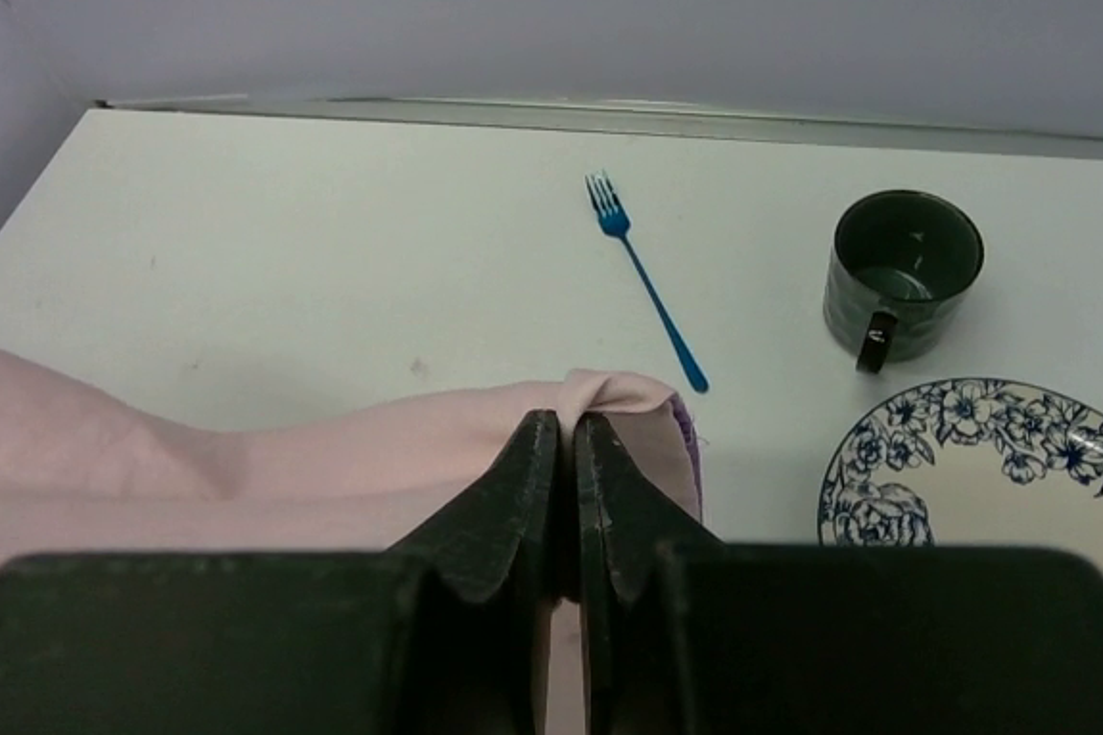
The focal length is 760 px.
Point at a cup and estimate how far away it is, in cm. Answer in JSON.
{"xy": [906, 248], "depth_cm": 51.9}
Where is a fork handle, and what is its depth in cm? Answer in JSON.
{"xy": [693, 371], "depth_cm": 54.4}
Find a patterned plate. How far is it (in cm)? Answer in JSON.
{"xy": [962, 459], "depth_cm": 47.8}
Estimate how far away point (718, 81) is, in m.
0.660
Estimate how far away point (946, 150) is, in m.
0.625
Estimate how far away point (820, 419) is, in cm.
51.2
